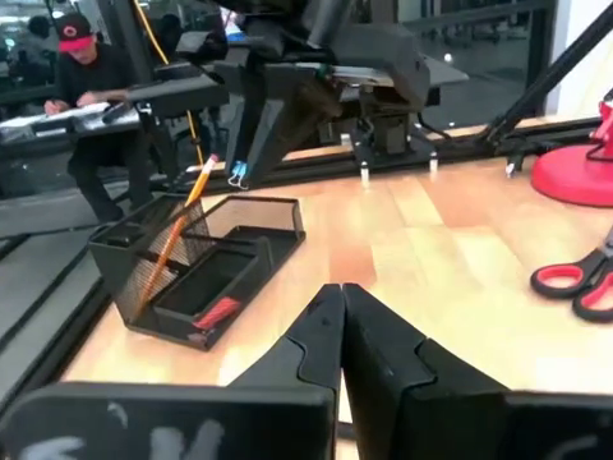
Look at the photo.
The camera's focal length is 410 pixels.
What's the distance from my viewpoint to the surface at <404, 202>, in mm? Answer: It's about 564 millimeters away.
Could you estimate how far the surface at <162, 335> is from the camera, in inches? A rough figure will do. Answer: Its depth is about 14 inches.
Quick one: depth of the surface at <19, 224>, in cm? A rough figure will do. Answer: Looks like 298 centimeters.
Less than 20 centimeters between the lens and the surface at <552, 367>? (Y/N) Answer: N
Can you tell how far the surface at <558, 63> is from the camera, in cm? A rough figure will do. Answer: Maybe 60 centimeters.
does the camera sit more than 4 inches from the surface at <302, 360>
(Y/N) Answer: N
